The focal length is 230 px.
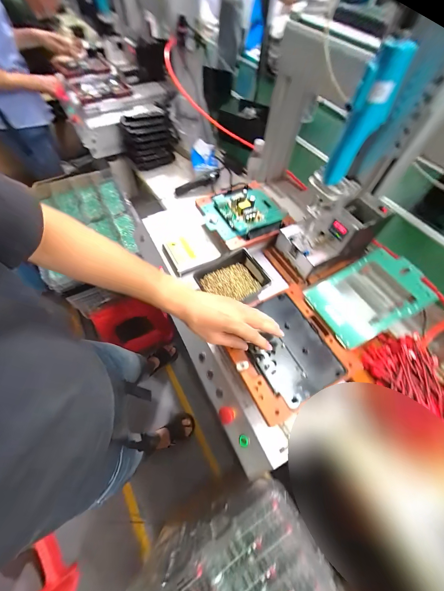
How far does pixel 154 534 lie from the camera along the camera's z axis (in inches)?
37.96

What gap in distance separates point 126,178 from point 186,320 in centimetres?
106.1

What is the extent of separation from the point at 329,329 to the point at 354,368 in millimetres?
76

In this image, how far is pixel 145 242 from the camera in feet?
2.18

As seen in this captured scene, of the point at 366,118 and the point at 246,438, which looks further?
the point at 246,438

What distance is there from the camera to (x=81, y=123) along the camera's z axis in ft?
3.21

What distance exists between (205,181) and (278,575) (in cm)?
113.5

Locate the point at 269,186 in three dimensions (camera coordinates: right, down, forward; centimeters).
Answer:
(15.3, -35.4, 76.2)

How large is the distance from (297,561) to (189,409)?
874 millimetres

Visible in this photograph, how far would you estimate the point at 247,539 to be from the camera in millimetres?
465

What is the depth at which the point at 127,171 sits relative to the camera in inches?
43.85

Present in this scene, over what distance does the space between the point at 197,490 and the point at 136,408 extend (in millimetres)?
493

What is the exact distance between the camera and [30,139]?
1094mm

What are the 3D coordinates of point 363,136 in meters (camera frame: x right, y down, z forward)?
(0.199, -0.222, 0.328)

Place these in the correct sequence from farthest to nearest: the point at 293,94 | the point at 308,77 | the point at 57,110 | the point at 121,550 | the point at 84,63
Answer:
the point at 57,110, the point at 84,63, the point at 121,550, the point at 293,94, the point at 308,77

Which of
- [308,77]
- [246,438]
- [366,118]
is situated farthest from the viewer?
[308,77]

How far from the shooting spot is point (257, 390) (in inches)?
15.03

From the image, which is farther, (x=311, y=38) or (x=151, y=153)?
(x=151, y=153)

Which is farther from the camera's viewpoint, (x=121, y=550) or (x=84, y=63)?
(x=84, y=63)

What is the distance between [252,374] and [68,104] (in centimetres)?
144.3

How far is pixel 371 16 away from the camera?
0.40 m

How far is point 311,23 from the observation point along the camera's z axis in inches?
16.92

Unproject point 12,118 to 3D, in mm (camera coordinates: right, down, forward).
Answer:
(-928, -785, 1038)
